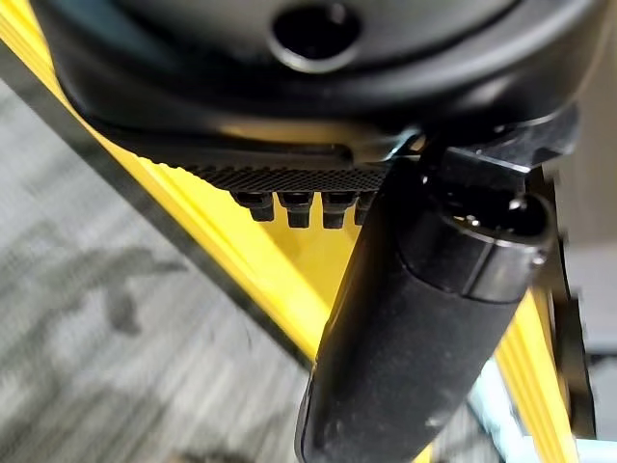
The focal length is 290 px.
[request] the depth at the spot at pixel 101,154? Answer in centimetres.
[reply] about 55.5cm
[request] How far back from the lens is the spot at pixel 401,300? Answer in centimetres.
[reply] about 6.1cm
[request] What depth would a depth sensor at the camera report for the spot at pixel 55,287? Answer in centimetres.
[reply] about 48.5cm
[request] What is the distance between the camera and the spot at pixel 83,425? Answer in centimetres.
[reply] about 48.4cm
[request] What depth would a depth sensor at the camera report for the spot at pixel 181,336? Answer in centimetres.
[reply] about 61.9cm
[request] At what distance from the camera does the spot at pixel 389,162 appear? Answer in centimetres.
[reply] about 7.1cm
[request] Estimate the camera's range to the spot at pixel 86,258. Answer in centimetres.
[reply] about 52.1cm
[request] Checking: how far is the spot at pixel 401,300 from the spot at pixel 101,154? Answer in centimetres.
[reply] about 68.3cm
